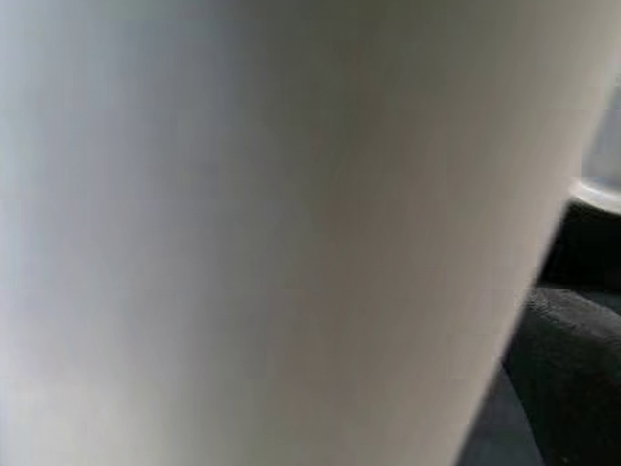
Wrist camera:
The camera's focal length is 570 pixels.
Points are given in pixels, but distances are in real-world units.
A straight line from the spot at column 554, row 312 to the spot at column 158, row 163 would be sixty millimetres long.
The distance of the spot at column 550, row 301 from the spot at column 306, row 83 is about fifty-seven millimetres.
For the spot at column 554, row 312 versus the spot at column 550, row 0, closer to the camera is the spot at column 550, row 0.
